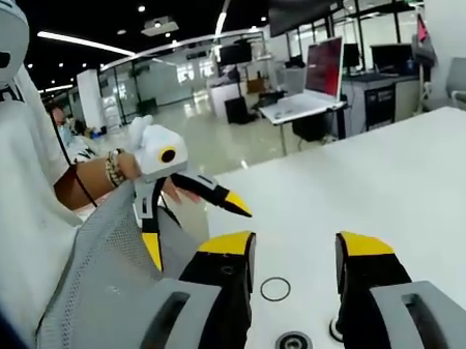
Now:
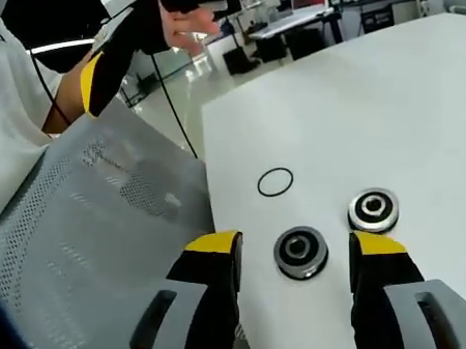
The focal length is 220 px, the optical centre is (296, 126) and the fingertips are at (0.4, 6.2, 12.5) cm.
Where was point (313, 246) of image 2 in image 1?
[304, 346]
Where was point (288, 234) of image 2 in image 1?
[286, 335]
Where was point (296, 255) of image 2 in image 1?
out of view
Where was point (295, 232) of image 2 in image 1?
[291, 335]
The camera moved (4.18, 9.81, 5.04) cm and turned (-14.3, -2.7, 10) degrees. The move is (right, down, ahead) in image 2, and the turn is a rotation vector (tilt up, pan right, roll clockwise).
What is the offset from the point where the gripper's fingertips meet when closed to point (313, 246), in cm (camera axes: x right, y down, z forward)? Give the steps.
In image 1: (304, 346)
Lens distortion: too large to triangulate
Estimated depth: about 14.7 cm
Right of the camera: about 1.3 cm
Down from the camera: about 9.1 cm
Offset = (right, down, depth) - fingertips = (1.3, 9.1, 14.7) - (0.4, 6.2, 12.5) = (0.9, 2.9, 2.2) cm
Is that point where the fingertips would close? no
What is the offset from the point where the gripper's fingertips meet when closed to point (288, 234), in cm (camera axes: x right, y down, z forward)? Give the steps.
In image 1: (286, 335)
Lens distortion: too large to triangulate
Estimated depth: about 16.2 cm
Right of the camera: about -0.6 cm
Down from the camera: about 8.8 cm
Offset = (right, down, depth) - fingertips = (-0.6, 8.8, 16.2) - (0.4, 6.2, 12.5) = (-1.0, 2.6, 3.7) cm
Is that point where the fingertips would close? no
